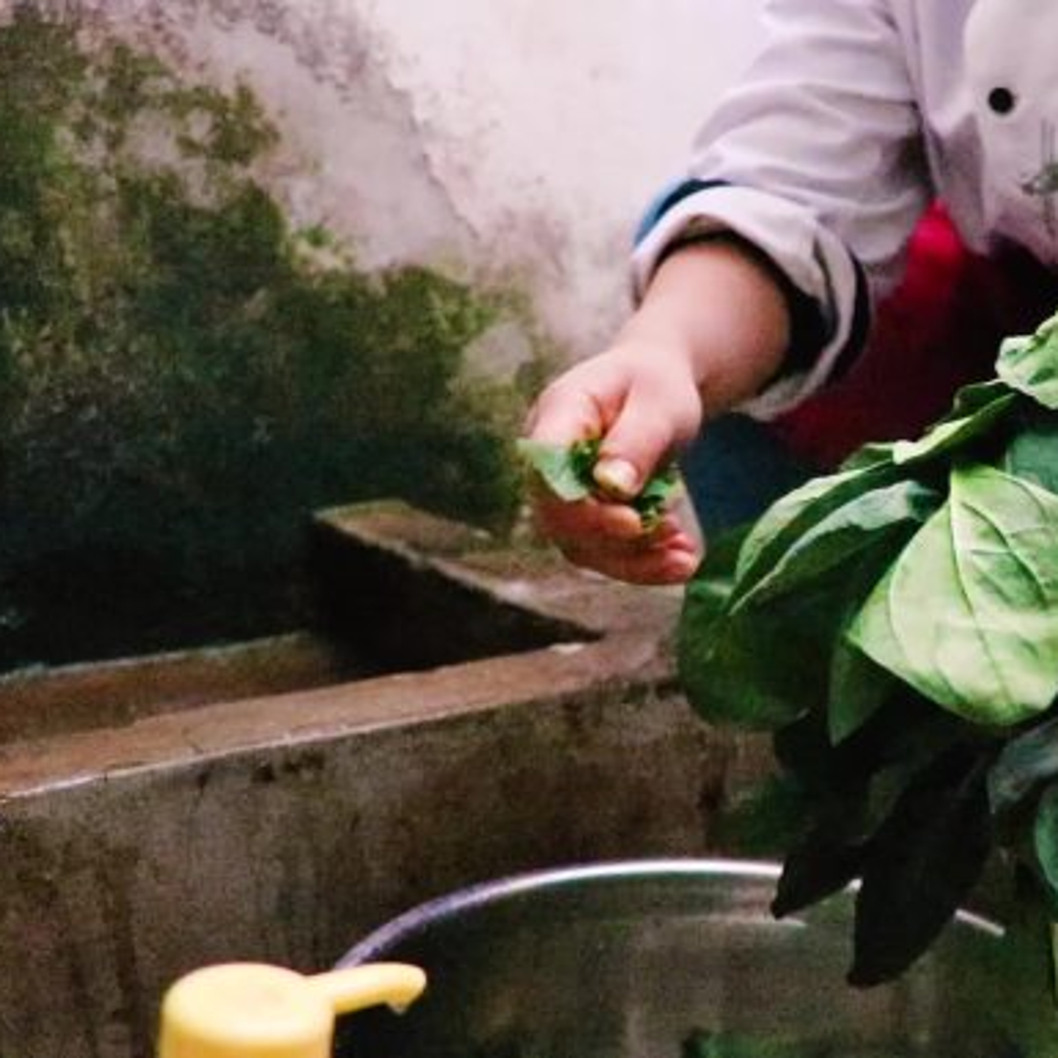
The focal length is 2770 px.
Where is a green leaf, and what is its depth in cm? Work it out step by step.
Location: (979, 600)
Edges: (946, 707), (1018, 479)
Span in pixels = sqrt((1018 - 946)^2 + (707 - 479)^2) = 239 px
Real span: about 8.6 cm
Depth = focal length * real span / span in pixels = 2770 * 8.6 / 239 = 99.7 cm
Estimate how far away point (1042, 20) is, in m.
1.361
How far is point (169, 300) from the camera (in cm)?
176.2
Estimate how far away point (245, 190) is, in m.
1.783
